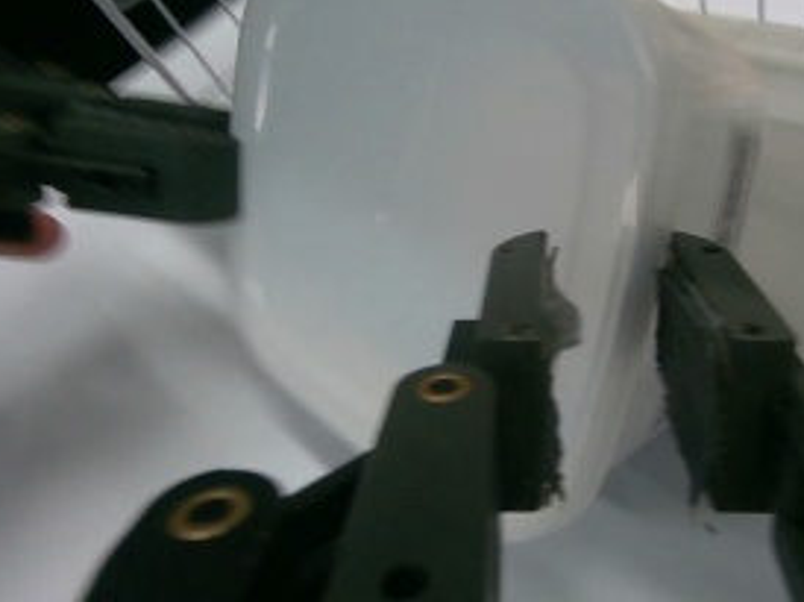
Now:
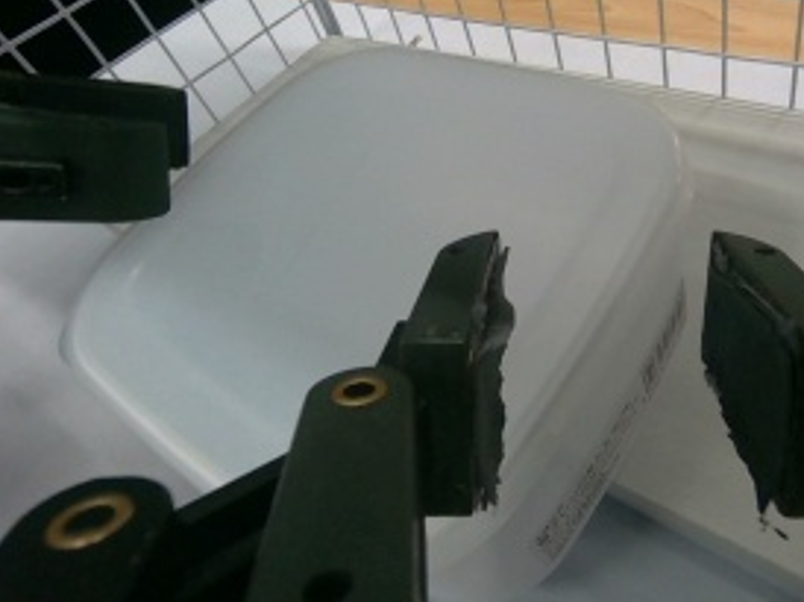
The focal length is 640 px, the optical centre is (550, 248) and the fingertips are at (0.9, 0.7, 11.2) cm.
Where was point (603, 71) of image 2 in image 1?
[695, 6]
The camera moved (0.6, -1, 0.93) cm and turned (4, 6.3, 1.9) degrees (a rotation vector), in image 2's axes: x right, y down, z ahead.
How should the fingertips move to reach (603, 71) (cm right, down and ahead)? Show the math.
In image 1: (695, 6)
Lens distortion: small
With the camera's turn undone = (695, 6) rotated by (-4, -6.3, -1.9) degrees = (613, 56)
Shift in y = 56 - 71 = -15 px
Pixels from centre = 56 - 248 = -192 px
Depth = (focal length * move down - pixels from centre * move ahead) / shift = (640 * (-1) - (-192) * 0.93) / (-15) = (-640 - (-178.56)) / (-15) = -461.44 / (-15) = 30.8 cm
Right of the camera = (x - centre x) * depth / focal length = (603 - 550) * 30.8 / 640 = 2.6 cm
Down from the camera = (y - centre y) * depth / focal length = (71 - 248) * 30.8 / 640 = -8.5 cm
From the fingertips = (right, down, depth) - fingertips = (2.6, -8.5, 30.8) - (0.9, 0.7, 11.2) = (1.7, -9.2, 19.6) cm
Between the fingers? no
